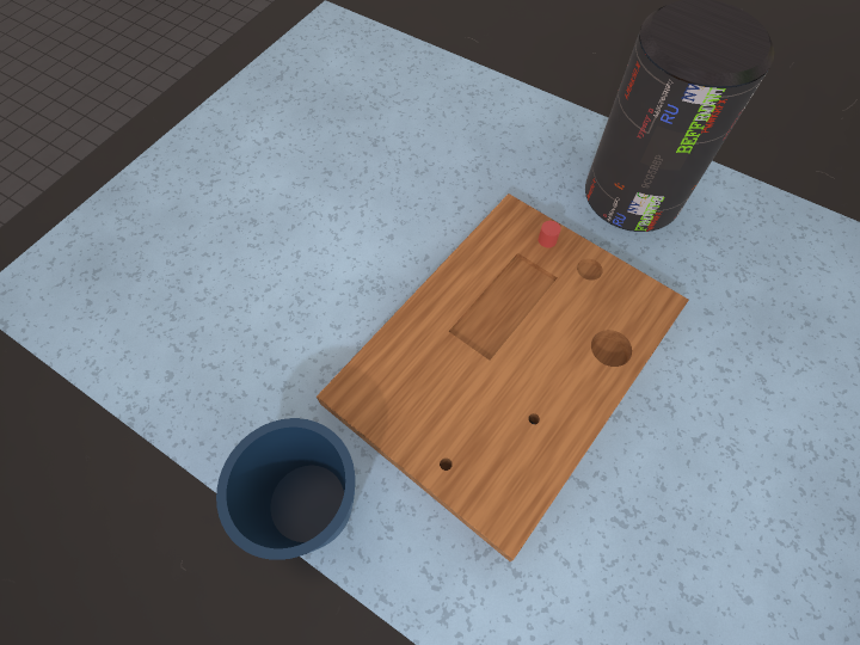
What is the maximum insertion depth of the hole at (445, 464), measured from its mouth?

roughly 1.1 cm

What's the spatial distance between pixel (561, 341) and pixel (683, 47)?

roughly 16.1 cm

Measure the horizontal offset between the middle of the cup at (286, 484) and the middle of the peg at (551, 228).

roughly 21.1 cm

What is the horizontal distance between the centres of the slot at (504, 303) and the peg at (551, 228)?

roughly 5.6 cm

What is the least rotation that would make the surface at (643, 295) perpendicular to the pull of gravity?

roughly 0 degrees

